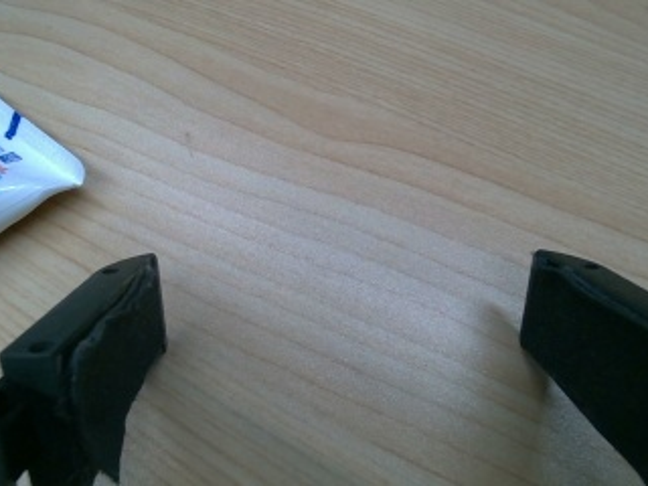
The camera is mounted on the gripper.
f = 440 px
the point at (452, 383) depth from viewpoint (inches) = 3.9
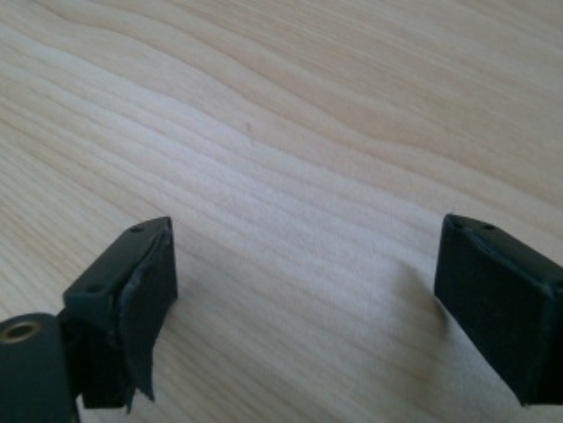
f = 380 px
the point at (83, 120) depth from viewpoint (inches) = 5.2
